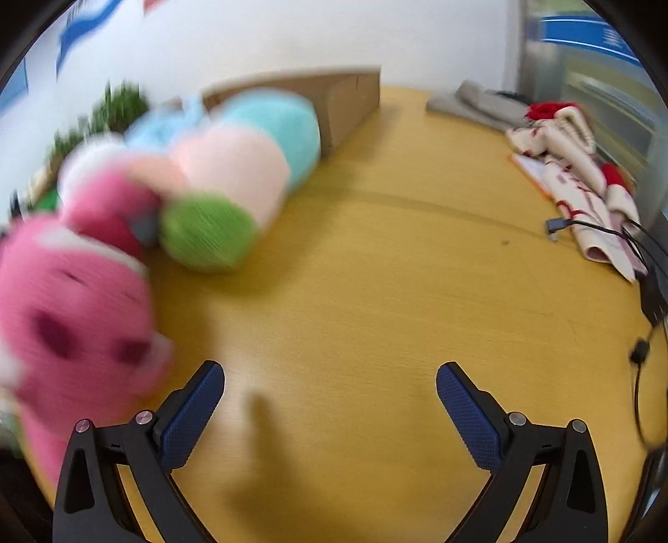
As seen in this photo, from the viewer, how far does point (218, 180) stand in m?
0.14

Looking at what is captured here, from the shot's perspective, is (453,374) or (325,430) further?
(325,430)

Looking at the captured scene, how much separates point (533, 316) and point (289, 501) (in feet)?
0.62

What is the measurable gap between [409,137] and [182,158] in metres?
0.32

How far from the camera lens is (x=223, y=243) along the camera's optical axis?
0.15 metres

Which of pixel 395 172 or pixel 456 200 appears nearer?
pixel 456 200

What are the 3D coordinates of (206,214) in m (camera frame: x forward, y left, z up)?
(0.136, 0.073, 0.043)

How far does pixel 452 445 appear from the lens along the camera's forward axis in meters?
0.10

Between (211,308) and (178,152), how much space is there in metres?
0.11

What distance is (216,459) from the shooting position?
10.5cm

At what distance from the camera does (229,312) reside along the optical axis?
162 millimetres

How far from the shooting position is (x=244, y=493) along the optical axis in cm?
9.4

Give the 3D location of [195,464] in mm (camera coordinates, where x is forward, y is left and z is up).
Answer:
(102, 74, -98)

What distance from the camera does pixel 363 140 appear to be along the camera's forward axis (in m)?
0.32

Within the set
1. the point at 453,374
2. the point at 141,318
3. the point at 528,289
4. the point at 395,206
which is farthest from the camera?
the point at 395,206

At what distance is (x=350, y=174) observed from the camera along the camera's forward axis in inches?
10.03

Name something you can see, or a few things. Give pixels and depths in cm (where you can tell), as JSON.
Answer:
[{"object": "pink toy", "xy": [70, 309]}, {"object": "cardboard box", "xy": [346, 96], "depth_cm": 26.1}, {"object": "table", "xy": [397, 272], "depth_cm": 17.1}, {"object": "pastel striped plush", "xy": [234, 176], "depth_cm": 14.4}, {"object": "grey folded cloth", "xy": [471, 104], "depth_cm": 40.1}]

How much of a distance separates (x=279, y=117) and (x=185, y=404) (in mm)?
199
